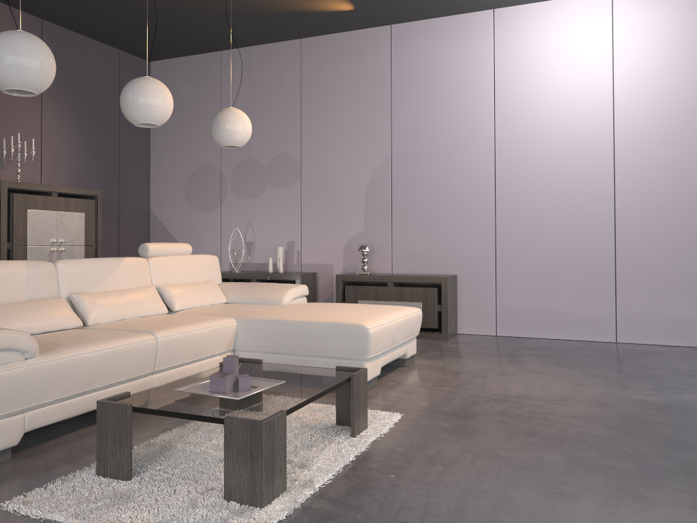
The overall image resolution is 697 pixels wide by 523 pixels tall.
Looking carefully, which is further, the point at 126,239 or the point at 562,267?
the point at 126,239

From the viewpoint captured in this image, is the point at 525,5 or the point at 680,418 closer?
the point at 680,418

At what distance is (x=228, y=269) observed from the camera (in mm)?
6638

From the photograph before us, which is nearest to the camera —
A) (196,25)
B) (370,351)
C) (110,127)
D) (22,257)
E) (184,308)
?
(370,351)

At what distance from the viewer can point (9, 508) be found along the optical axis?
6.34 feet

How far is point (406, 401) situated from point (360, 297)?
236cm

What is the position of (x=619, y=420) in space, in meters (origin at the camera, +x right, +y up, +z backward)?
(1.29, -0.90, -2.88)

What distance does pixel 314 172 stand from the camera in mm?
6241

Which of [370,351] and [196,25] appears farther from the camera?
[196,25]

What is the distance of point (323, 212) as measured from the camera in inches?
244

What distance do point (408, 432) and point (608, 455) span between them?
0.82m

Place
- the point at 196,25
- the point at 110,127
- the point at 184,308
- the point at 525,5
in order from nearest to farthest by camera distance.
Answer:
the point at 184,308, the point at 525,5, the point at 196,25, the point at 110,127

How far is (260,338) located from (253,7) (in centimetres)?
326

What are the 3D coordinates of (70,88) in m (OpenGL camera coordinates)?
(-2.79, 1.43, -6.05)

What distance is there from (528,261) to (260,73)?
3.43 metres

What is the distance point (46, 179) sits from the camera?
5784 mm

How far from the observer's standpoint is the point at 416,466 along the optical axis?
7.53ft

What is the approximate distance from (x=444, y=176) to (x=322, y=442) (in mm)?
3605

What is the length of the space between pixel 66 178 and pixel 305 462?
4.76 m

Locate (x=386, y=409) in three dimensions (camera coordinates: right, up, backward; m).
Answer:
(0.19, -0.91, -3.08)

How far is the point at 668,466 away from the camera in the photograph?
2280 mm

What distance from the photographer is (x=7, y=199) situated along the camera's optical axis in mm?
5034

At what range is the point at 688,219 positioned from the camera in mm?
4906
